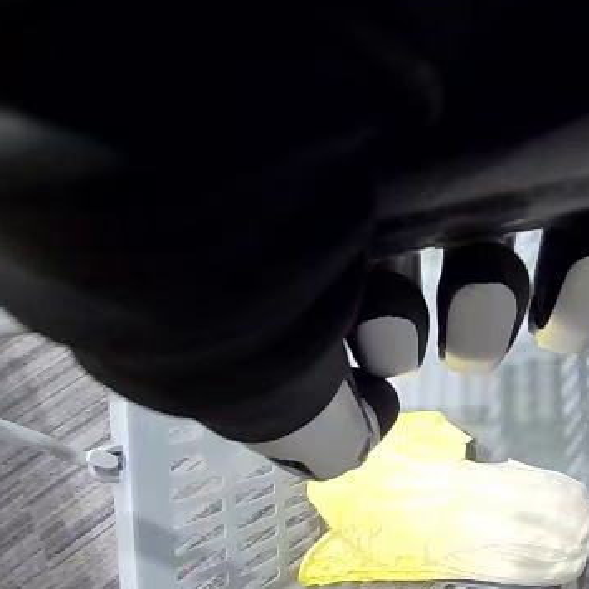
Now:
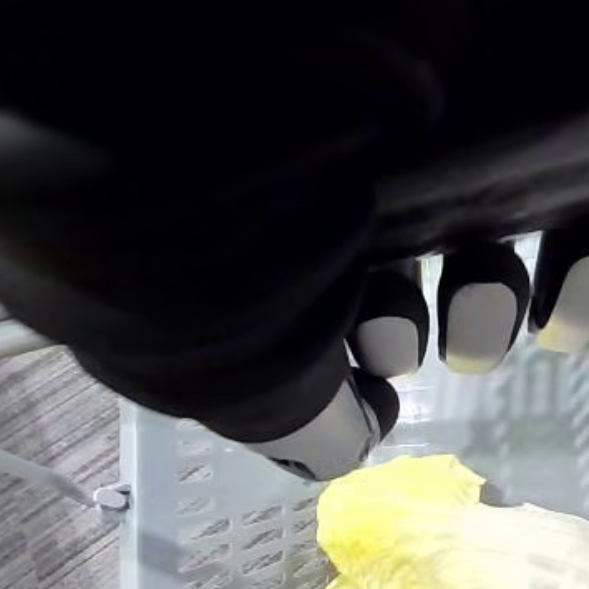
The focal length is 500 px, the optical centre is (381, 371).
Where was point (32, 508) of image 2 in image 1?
[38, 490]
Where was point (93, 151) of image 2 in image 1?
on the gripper
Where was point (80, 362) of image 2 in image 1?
on the gripper
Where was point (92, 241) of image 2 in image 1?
on the gripper
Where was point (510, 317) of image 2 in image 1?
on the gripper
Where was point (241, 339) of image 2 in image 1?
on the gripper
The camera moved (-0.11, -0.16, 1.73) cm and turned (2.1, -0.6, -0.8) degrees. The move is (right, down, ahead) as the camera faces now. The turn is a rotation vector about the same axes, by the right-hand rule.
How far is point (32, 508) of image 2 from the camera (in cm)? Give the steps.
In image 1: (38, 490)
Lens distortion: small
Corrected for the turn = (38, 490) rotated by (-2.1, 0.6, 0.8) degrees = (41, 504)
Shift in x = 41 - 32 = 9 px, too small to triangulate
Estimated depth ≈ 59.2 cm
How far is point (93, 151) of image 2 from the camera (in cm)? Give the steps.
In image 1: it moves with the camera, so can't triangulate
Estimated depth ≈ 4.4 cm
